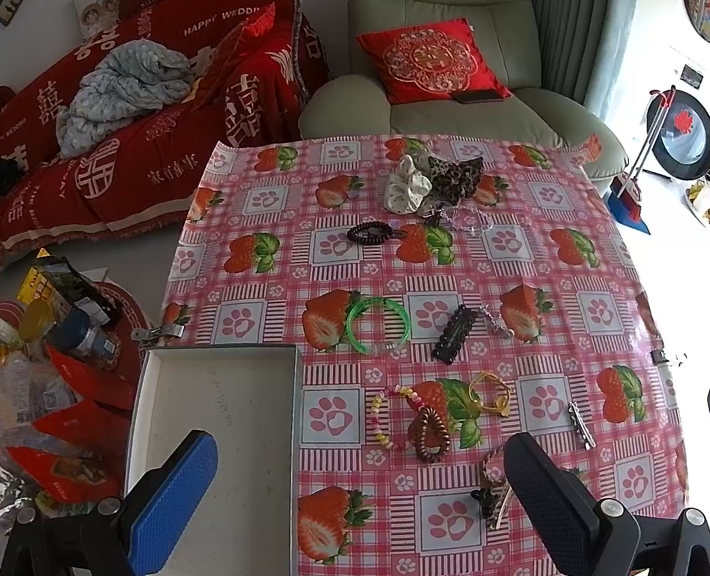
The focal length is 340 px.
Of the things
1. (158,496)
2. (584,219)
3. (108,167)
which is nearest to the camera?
(158,496)

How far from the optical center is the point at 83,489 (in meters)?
0.377

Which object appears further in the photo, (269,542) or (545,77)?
(545,77)

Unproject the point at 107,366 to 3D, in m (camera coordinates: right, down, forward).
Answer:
(-0.550, 0.153, 0.600)

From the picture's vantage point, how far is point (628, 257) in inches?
17.66

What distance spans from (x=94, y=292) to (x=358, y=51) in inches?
46.52

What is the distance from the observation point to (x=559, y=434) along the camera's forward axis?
0.315 metres

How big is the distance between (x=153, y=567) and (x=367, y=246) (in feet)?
1.495

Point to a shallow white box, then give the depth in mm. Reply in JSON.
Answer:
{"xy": [222, 400], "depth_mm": 368}

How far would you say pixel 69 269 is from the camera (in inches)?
20.43

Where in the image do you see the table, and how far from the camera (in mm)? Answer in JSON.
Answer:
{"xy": [550, 267], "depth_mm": 447}

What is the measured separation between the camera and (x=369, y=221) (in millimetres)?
498

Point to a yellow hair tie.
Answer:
[491, 394]

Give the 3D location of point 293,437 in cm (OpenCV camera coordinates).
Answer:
(-6.2, 14.7, 31.2)

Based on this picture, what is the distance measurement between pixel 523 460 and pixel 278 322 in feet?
1.225

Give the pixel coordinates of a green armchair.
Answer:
[444,39]

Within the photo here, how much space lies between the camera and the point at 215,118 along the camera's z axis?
39.35 inches

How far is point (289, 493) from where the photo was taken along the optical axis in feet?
1.004

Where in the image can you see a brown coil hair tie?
[430, 436]

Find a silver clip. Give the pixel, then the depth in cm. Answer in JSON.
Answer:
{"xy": [581, 426], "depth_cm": 31.4}

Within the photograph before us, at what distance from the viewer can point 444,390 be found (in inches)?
14.25

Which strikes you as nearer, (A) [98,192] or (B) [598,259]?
(B) [598,259]

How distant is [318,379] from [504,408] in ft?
0.704
